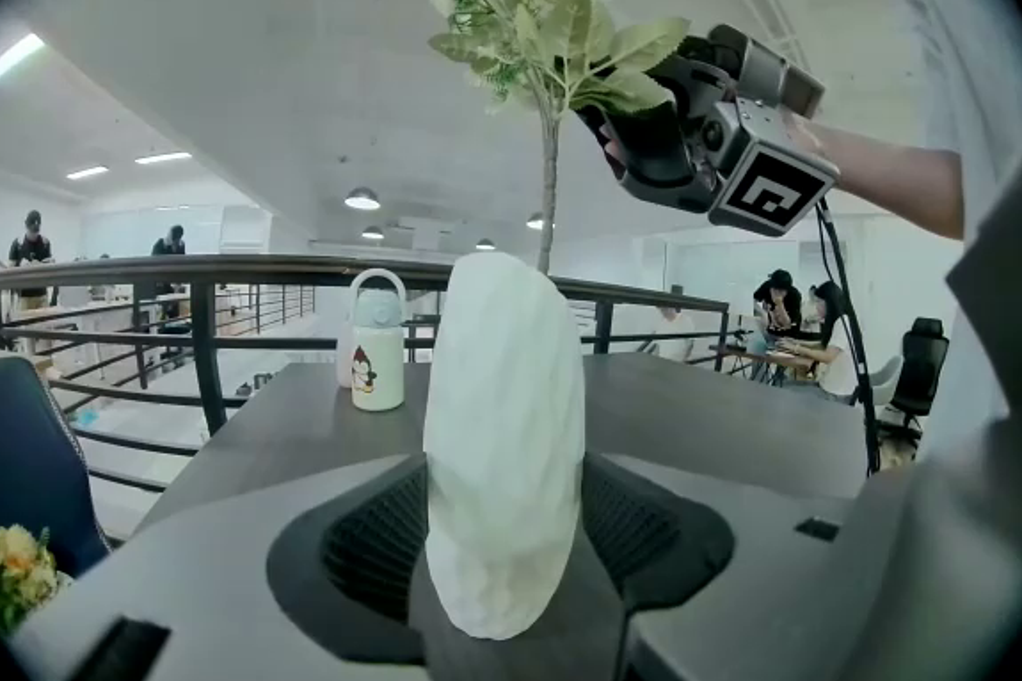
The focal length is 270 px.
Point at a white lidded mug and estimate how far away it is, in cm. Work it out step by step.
Location: (377, 363)
Edge pixels: (350, 339), (402, 341)
Size in the image = √((402 − 350)² + (341 − 339)²) = 52 px
True size ≈ 7.8 cm
Depth = focal length × true size / size in the image = 270 × 7.8 / 52 = 40.5 cm
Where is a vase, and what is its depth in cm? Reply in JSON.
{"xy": [502, 454], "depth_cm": 8.5}
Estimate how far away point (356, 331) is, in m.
0.368
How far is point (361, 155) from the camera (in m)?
3.714
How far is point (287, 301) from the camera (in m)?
4.481
